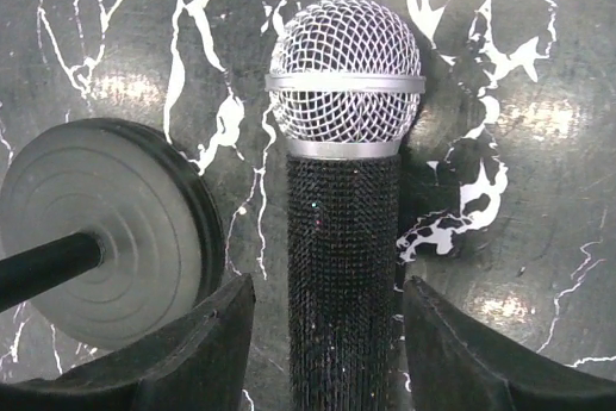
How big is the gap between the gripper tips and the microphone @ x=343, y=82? about 0.063 m
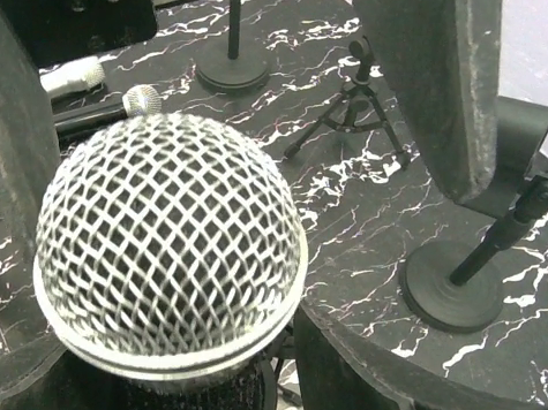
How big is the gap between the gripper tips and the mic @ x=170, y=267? about 0.071 m
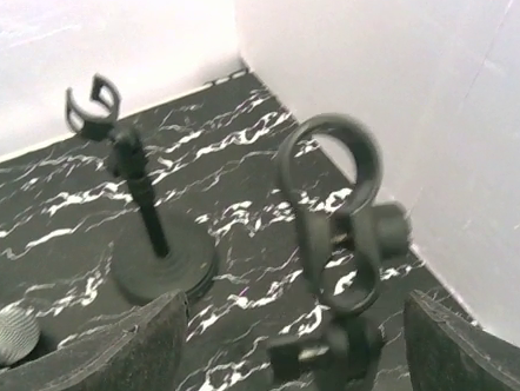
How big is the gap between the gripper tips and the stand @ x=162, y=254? about 0.368 m
